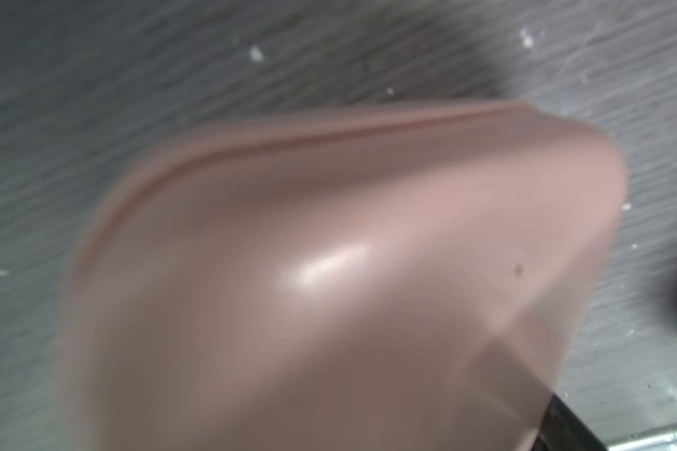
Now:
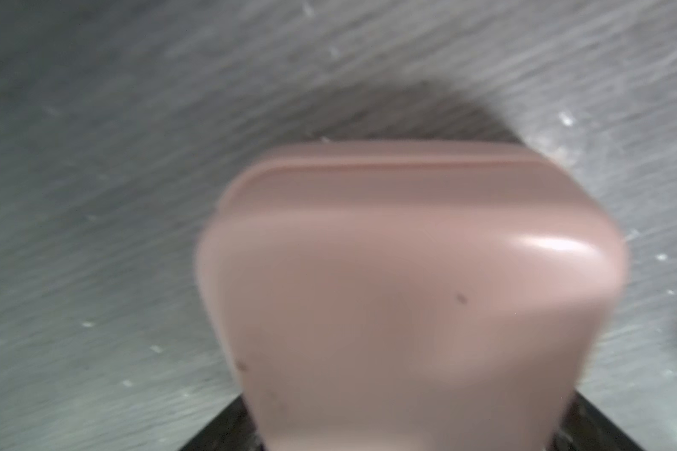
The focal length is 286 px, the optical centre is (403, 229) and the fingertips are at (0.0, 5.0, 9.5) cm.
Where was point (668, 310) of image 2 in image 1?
[632, 266]
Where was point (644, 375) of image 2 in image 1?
[608, 334]
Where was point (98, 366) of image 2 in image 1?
[21, 322]
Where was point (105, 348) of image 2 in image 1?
[27, 300]
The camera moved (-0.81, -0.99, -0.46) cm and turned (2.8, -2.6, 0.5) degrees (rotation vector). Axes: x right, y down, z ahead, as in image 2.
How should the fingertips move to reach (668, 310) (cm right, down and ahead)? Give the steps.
Same point in image 1: (632, 266)
Lens distortion: small, but non-square pixels can throw off triangulation
Estimated depth ≈ 9.2 cm
Right of the camera ≈ 8.5 cm
Down from the camera ≈ 2.4 cm
Offset = (right, down, depth) − fingertips = (8.5, 2.4, 9.2) − (0.0, 5.0, 9.5) = (8.5, -2.6, -0.3) cm
Between the fingers? no
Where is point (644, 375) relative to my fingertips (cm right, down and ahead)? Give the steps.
Same point in image 1: (608, 334)
Lens distortion: small, but non-square pixels can throw off triangulation
Estimated depth ≈ 11.0 cm
Right of the camera ≈ 9.3 cm
Down from the camera ≈ 5.3 cm
Offset = (right, down, depth) − fingertips = (9.3, 5.3, 11.0) − (0.0, 5.0, 9.5) = (9.3, 0.3, 1.5) cm
Between the fingers? no
